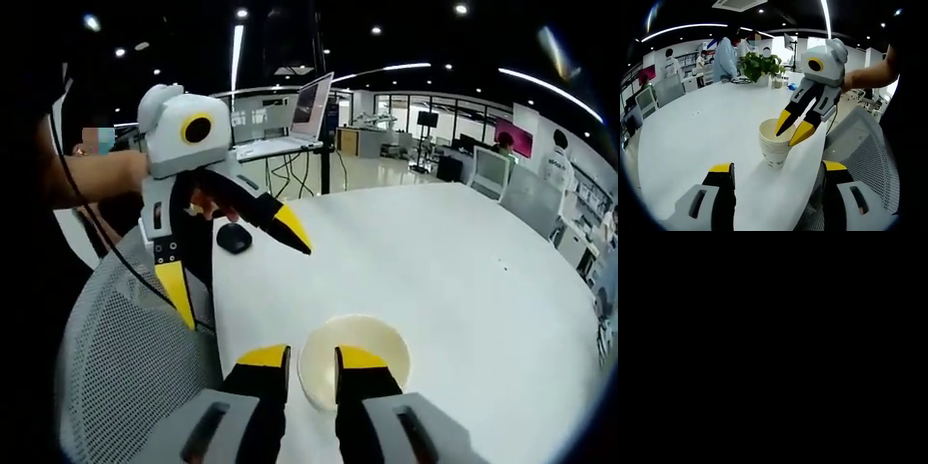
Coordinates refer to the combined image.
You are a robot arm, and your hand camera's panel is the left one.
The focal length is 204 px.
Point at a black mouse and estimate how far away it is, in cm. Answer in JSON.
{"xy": [233, 239], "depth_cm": 39.8}
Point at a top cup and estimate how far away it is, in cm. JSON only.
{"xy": [372, 331], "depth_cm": 13.7}
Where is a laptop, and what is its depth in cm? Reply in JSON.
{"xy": [294, 121], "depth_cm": 73.4}
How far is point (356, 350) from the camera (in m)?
0.10
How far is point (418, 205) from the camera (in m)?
0.58
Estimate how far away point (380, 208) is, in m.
0.55
